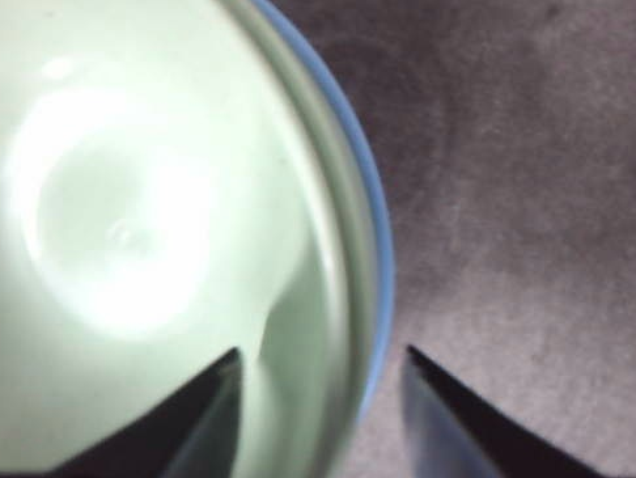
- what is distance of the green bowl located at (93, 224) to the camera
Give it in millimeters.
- Maybe 172 millimeters.
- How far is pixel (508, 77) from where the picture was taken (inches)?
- Estimated at 6 inches.
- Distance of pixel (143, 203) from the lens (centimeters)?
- Depth: 17 centimeters.
